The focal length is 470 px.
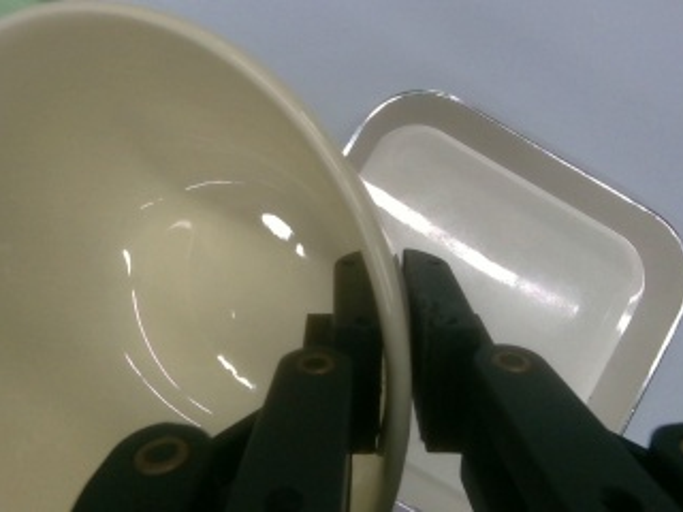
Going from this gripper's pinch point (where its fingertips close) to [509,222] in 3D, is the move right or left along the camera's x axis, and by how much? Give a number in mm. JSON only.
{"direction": "right", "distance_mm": 63}

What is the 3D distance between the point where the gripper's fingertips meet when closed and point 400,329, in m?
0.032

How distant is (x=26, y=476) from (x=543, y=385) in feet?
0.513

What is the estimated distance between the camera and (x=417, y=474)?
0.658ft

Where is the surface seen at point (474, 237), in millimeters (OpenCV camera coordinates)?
(58, -8, 199)

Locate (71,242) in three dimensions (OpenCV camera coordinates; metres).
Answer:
(-0.096, -0.005, 0.166)

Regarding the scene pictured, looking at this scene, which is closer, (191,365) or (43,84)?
(43,84)

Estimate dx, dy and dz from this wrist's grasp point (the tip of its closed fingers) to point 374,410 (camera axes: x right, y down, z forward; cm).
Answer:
(-0.4, 2.0, -3.4)

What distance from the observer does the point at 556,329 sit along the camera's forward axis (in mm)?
200

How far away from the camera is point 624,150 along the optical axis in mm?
198

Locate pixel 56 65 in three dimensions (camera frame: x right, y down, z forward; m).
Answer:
(-0.068, -0.045, 0.110)

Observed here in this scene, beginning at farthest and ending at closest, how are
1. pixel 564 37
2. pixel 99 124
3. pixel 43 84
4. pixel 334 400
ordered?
pixel 564 37 > pixel 99 124 > pixel 43 84 > pixel 334 400

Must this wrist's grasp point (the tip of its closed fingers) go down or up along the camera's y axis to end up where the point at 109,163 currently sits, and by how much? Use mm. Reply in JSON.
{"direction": "up", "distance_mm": 38}

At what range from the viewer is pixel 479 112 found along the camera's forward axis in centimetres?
19.4

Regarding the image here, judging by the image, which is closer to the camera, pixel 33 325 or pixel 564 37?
pixel 33 325

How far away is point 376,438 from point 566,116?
17.6 centimetres

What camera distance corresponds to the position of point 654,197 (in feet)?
0.652

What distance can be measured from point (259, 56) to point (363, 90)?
0.155ft

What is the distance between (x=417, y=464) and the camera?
7.89 inches

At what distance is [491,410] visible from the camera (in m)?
0.062

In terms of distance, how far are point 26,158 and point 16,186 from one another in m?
0.011

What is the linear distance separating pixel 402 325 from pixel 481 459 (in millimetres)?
25

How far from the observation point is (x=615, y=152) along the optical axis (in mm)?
198

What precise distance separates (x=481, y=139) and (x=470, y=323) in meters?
0.141

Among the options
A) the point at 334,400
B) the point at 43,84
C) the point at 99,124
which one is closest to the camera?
the point at 334,400

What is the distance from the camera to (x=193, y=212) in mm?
172

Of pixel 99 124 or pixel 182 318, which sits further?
pixel 182 318
